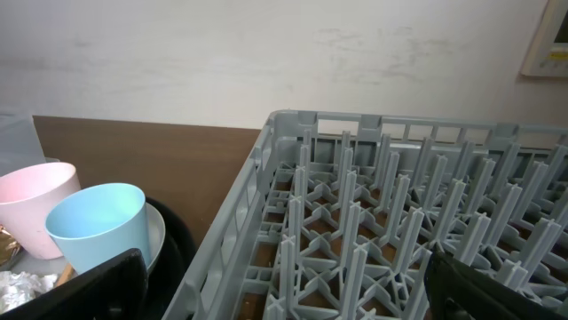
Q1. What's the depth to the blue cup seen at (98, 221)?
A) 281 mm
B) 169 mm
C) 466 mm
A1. A

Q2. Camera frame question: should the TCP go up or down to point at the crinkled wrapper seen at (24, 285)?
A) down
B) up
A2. A

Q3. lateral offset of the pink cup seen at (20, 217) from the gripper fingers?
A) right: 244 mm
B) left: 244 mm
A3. B

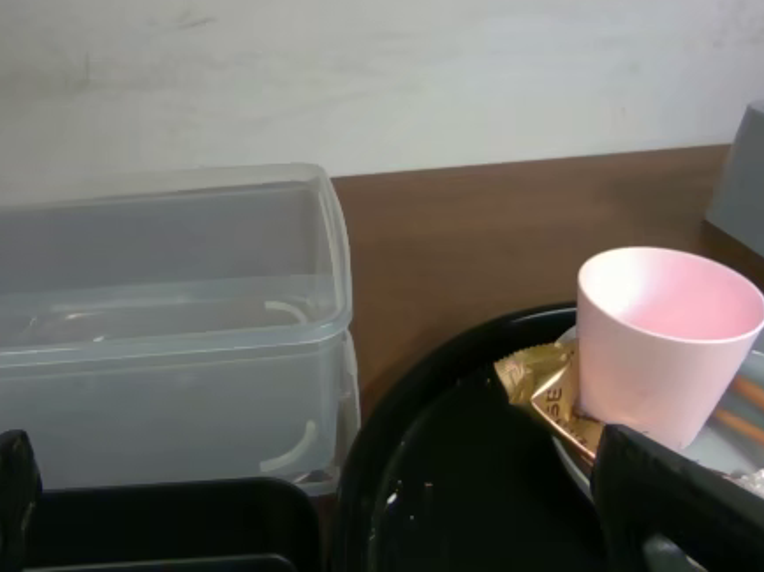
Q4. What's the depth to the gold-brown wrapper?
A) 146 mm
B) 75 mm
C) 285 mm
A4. C

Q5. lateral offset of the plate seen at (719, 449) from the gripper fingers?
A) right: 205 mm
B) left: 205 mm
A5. A

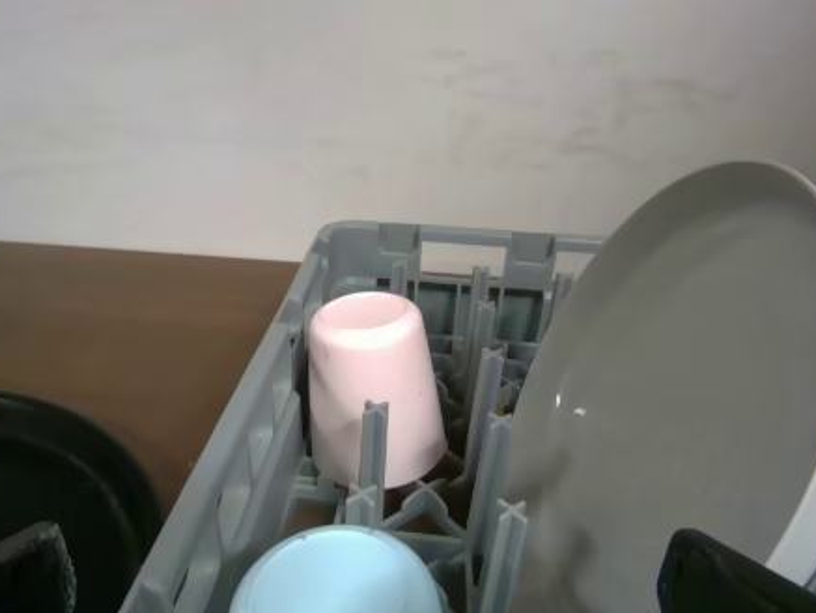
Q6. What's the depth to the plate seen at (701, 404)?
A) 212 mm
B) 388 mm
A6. A

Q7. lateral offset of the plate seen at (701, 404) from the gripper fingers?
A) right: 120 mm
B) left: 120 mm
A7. A

